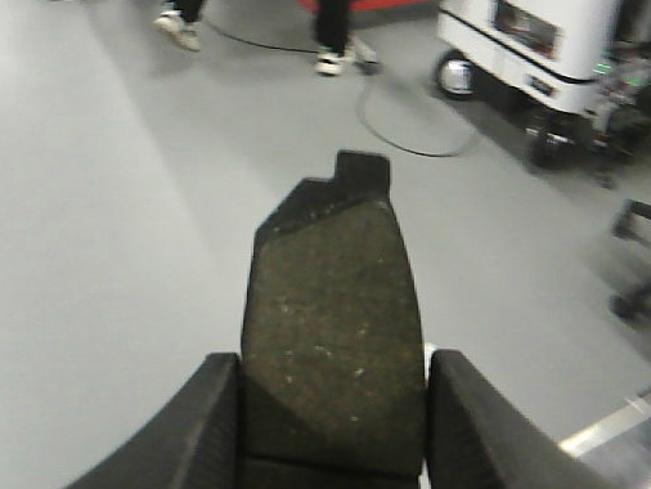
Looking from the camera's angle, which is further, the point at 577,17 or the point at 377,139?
the point at 377,139

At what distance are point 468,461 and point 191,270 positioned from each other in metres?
1.623

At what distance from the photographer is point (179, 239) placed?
1767mm

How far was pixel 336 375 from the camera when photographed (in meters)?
0.114

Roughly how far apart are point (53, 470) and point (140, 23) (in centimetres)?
226.6

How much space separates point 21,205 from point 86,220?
0.728 ft

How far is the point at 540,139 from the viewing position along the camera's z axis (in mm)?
2002

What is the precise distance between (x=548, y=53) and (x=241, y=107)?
108.7 centimetres

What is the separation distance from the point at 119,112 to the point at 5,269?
2.776 ft

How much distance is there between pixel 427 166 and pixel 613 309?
74.5 centimetres

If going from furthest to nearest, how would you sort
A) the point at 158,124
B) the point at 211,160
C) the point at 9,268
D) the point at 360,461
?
the point at 158,124 → the point at 211,160 → the point at 9,268 → the point at 360,461

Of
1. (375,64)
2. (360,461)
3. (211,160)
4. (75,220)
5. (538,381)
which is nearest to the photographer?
(360,461)

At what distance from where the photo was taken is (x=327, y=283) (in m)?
0.117

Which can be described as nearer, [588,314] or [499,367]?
[499,367]

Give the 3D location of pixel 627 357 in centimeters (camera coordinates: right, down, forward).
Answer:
(69.0, 25.8, 145.8)

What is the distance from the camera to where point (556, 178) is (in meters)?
2.014

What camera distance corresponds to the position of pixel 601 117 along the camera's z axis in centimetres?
191.2

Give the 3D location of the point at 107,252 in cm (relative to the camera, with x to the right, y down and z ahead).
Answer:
(-58.8, 2.3, 173.1)

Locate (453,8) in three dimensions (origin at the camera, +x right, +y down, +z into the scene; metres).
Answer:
(0.451, -0.833, 2.241)

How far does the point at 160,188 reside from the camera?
196.0 centimetres

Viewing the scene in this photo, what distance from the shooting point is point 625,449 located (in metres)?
0.383

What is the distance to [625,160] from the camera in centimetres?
207.4

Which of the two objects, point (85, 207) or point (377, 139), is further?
point (377, 139)
